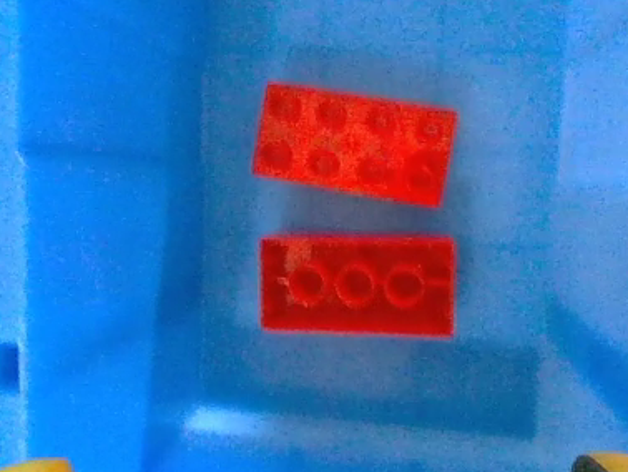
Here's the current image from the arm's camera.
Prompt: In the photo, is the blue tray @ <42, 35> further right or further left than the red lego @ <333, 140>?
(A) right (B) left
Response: B

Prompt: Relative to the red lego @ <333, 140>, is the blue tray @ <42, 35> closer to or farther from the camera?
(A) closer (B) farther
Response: A

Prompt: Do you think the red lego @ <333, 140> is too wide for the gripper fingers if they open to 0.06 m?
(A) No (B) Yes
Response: A

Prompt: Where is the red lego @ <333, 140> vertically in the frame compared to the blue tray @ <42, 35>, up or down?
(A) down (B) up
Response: A

